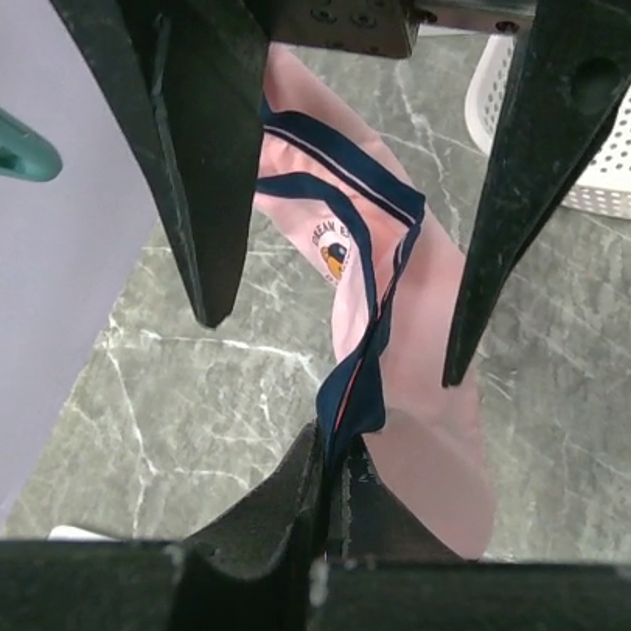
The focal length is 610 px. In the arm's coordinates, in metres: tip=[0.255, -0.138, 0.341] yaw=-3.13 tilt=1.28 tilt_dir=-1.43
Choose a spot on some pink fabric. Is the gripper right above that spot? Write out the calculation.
Pink fabric: pixel (428, 451)
Going straight down, the gripper lands at: (535, 551)
Gap right in the picture ≈ 0.010 m, after correcting for the viewing angle (in raw pixels, the point is left of the landing spot)
Gap up in the picture ≈ 0.007 m
Picture right, in the arm's axes = (cos(yaw), sin(yaw)) = (cos(-3.13), sin(-3.13)) = (-1.000, -0.012)
Picture up, in the arm's axes = (-sin(yaw), cos(yaw)) = (0.012, -1.000)
Move = gap right · picture right + gap up · picture up = 0.010 · (-1.000, -0.012) + 0.007 · (0.012, -1.000) = (-0.010, -0.007) m
Goal = tip + move = (0.255, -0.138) + (-0.010, -0.007) = (0.245, -0.145) m
Length of the move = √((-0.010)² + (-0.007)²) = 0.012 m
Lined up (within 0.02 m)? 0.012 < 0.02, so yes
